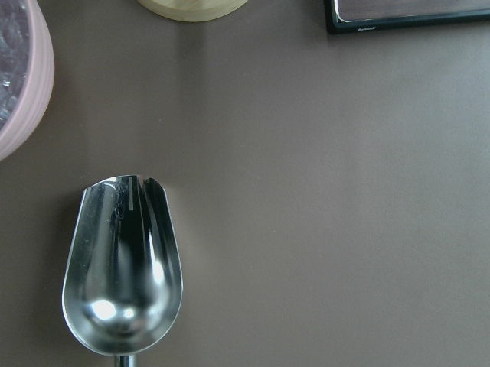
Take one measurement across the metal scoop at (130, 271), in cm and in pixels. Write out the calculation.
Actual span ≈ 9.6 cm
Edges: (68, 260), (181, 281)
Span in the image = √((181 − 68)² + (281 − 260)²) = 115 px
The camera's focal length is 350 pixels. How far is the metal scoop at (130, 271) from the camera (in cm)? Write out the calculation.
Depth = focal length × actual span ÷ span in the image = 350 × 9.6 ÷ 115 = 29.2 cm
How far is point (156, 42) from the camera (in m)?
0.329
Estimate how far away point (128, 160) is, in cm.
32.9
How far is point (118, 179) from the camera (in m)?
0.321
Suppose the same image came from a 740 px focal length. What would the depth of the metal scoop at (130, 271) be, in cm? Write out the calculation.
Depth = focal length × actual span ÷ span in the image = 740 × 9.6 ÷ 115 = 61.8 cm
